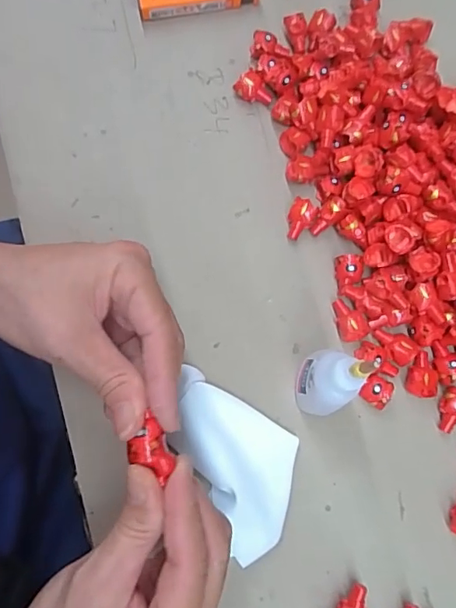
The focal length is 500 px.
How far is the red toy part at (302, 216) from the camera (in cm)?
30.7
